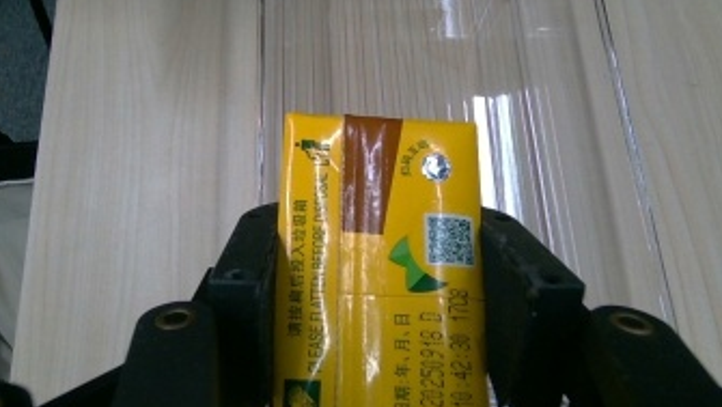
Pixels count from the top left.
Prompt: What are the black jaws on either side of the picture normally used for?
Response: They are used for gripping and holding objects.

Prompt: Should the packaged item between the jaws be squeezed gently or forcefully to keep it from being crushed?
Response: Gently

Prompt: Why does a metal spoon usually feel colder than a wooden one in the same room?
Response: Metal conducts heat away from your hand faster than wood does.

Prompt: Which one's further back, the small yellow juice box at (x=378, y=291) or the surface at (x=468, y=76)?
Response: surface at (x=468, y=76)

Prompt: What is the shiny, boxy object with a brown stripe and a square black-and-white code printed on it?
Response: It is a yellow drink carton.

